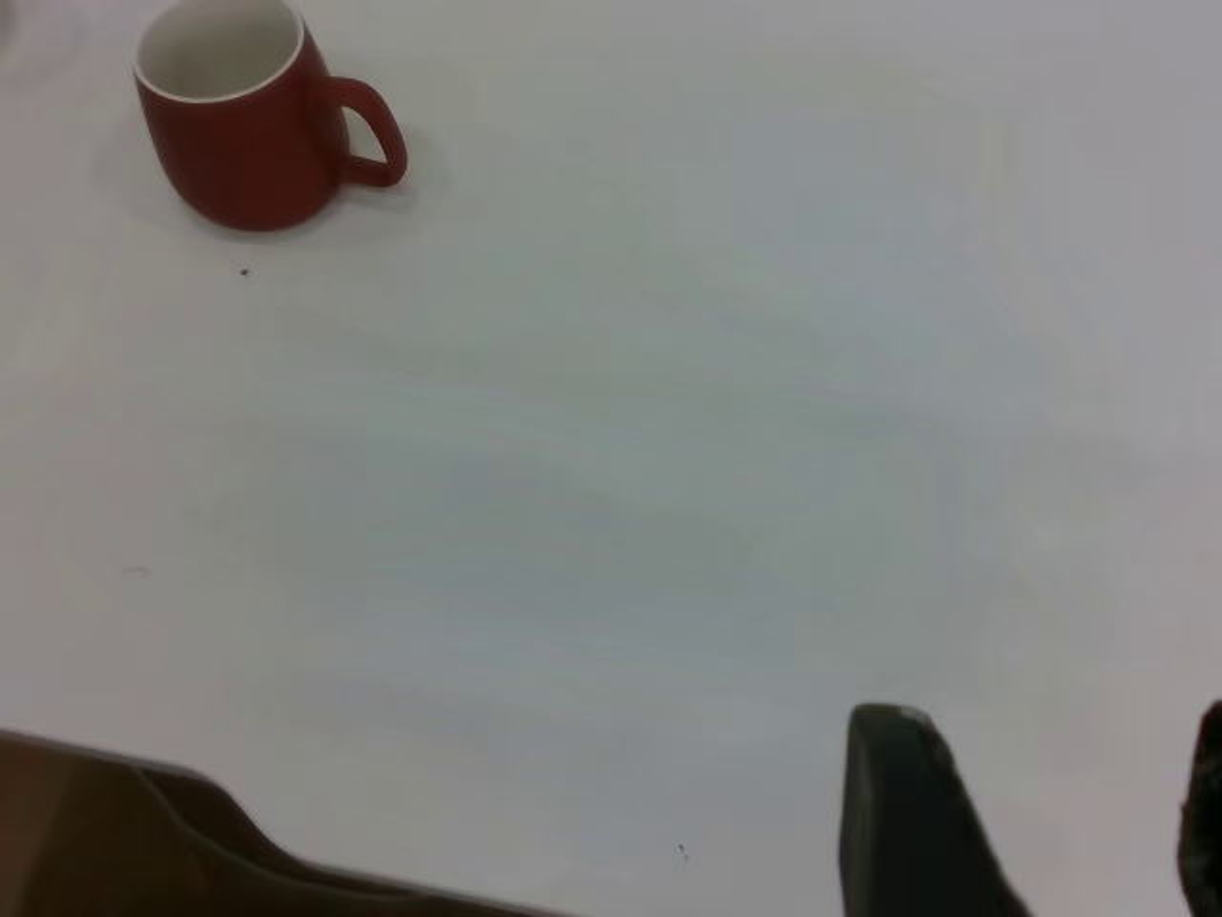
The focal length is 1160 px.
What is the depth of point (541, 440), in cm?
53.3
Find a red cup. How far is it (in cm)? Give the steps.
Position in the image: (239, 144)
Opposite edges: (155, 146), (332, 74)
Apparent span = √((332 - 155)² + (146 - 74)²) = 191 px
Real span ≈ 9.1 cm
Distance from the camera = focal length × real span / apparent span = 1160 × 9.1 / 191 = 55.3 cm
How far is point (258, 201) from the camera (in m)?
0.576
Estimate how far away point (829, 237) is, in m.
0.585
